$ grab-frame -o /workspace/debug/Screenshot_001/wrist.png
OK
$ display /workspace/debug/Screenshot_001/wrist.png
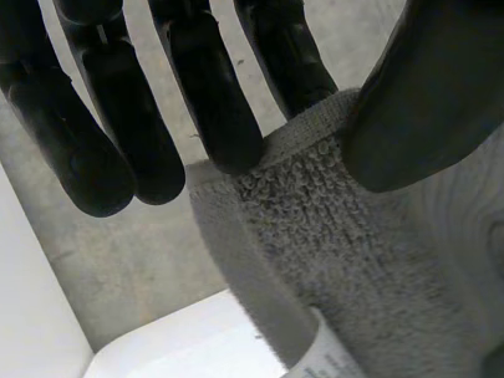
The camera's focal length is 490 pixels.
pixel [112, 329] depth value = 26 in
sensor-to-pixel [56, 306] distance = 24 in
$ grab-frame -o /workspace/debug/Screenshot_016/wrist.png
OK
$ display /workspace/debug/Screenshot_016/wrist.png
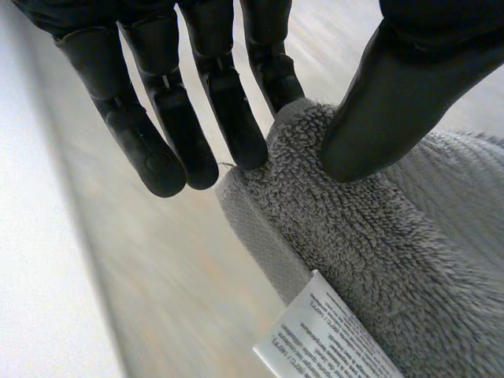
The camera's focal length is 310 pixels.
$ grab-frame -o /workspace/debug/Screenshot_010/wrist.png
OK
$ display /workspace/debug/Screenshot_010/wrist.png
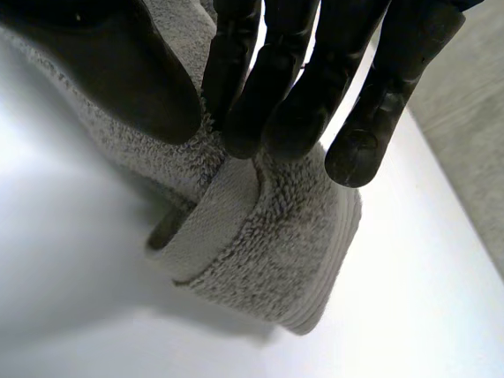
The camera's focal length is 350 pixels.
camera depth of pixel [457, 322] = 17 in
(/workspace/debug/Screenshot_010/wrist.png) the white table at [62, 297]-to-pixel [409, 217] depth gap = 12 in
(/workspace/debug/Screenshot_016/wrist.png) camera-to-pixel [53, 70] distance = 31 in
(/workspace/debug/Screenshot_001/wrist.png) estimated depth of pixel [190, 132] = 26 in
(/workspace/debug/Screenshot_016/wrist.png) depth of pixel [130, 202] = 26 in
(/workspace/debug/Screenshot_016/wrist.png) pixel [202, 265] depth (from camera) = 24 in
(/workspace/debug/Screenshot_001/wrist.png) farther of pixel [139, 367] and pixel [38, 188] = pixel [38, 188]
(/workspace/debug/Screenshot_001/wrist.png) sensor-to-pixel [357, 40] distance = 27 in
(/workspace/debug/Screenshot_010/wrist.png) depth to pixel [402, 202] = 19 in
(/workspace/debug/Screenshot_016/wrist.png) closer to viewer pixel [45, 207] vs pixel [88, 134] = pixel [45, 207]
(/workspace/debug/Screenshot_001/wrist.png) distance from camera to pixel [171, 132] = 26 in
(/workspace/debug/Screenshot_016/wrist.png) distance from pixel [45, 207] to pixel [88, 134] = 8 in
